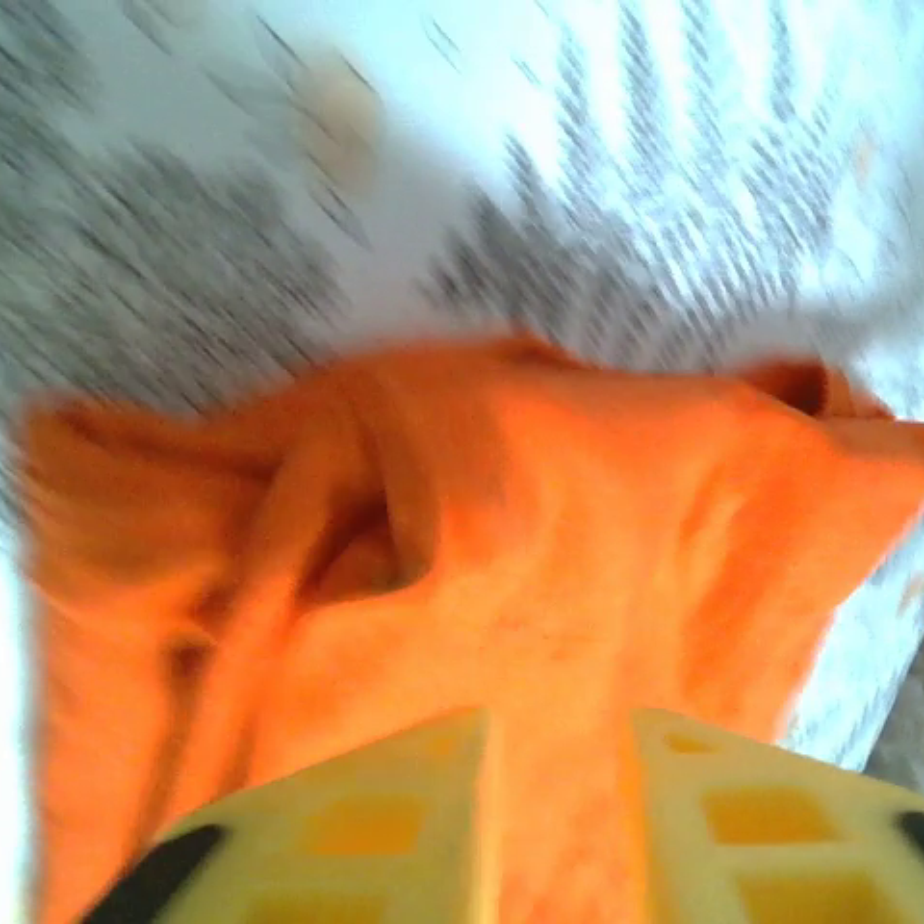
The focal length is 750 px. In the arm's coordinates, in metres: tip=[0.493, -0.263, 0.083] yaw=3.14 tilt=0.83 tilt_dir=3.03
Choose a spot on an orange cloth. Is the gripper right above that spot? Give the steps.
Orange cloth: pixel (414, 534)
Where the gripper would land: (400, 618)
Error right in the image ≈ 0.004 m
Error up in the image ≈ 0.015 m
Image right, in the arm's axes = (cos(yaw), sin(yaw)) = (cos(3.14), sin(3.14)) = (-1.000, 0.002)
Image up, in the arm's axes = (-sin(yaw), cos(yaw)) = (-0.002, -1.000)
Move = error right × image right + error up × image up = 0.004 × (-1.000, 0.002) + 0.015 × (-0.002, -1.000) = (-0.004, -0.015) m
Goal = tip + move = (0.493, -0.263) + (-0.004, -0.015) = (0.489, -0.278) m
Length of the move = √((-0.004)² + (-0.015)²) = 0.016 m
Lined up (within 0.02 m)? 0.016 < 0.02, so yes
